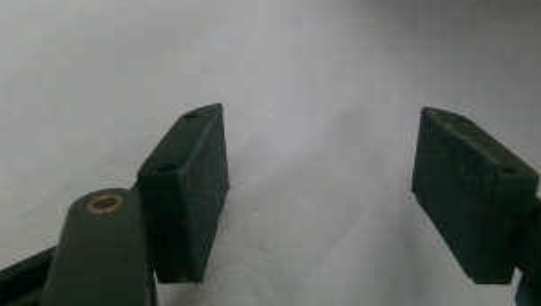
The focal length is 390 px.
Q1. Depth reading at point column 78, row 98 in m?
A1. about 0.123 meters

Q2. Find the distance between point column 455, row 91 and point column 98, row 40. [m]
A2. about 0.126 meters

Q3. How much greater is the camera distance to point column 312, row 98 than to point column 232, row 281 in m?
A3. about 0.026 meters

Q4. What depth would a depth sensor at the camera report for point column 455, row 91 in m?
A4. about 0.140 meters

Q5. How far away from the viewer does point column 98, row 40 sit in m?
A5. about 0.132 meters

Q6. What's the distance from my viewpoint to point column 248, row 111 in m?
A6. about 0.127 meters

